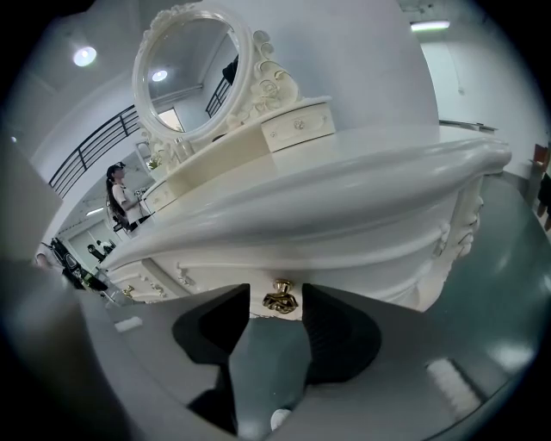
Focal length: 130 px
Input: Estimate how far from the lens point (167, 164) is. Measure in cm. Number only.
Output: 40.3
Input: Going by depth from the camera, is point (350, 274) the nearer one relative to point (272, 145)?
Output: Yes
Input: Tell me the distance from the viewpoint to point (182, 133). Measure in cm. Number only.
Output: 38.4
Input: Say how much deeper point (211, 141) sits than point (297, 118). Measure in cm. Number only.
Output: 14.2
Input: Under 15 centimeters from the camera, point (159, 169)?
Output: No
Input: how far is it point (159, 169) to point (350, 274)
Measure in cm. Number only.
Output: 60.4
